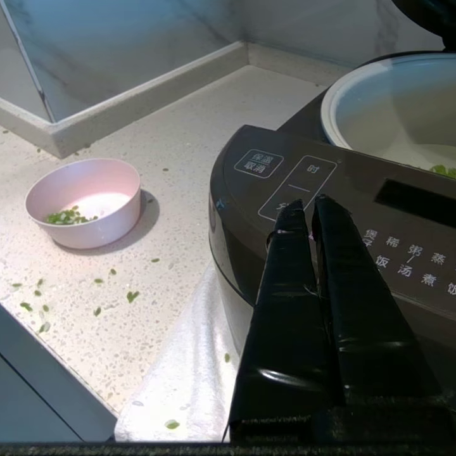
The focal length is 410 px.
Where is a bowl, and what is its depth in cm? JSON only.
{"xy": [94, 184], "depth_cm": 48.9}
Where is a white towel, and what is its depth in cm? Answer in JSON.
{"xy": [182, 396], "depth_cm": 31.3}
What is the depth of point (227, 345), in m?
0.341
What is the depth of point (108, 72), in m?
0.581
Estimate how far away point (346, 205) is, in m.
0.180
